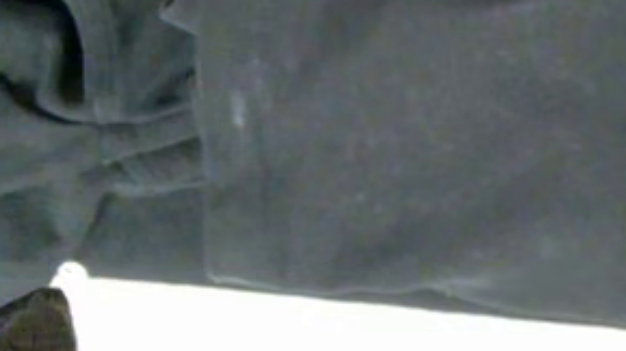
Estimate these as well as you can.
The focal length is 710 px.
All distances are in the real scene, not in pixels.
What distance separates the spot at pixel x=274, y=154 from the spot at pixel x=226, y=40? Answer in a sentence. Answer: The distance is about 3.7 cm.
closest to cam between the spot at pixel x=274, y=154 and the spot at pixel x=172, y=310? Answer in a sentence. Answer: The spot at pixel x=274, y=154 is nearer.
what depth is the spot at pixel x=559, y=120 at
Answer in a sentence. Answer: The depth is 19.1 cm.
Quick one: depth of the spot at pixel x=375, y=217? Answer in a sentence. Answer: The spot at pixel x=375, y=217 sits about 21.9 cm away.
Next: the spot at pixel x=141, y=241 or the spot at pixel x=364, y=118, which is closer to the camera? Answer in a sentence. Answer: That would be the spot at pixel x=364, y=118.
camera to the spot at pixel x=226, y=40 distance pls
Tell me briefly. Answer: Depth: 20.7 cm.
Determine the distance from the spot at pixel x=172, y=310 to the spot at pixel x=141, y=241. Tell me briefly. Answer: About 3.7 cm apart.
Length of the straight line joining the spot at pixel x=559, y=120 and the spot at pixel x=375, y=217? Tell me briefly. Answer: Just about 6.4 cm.
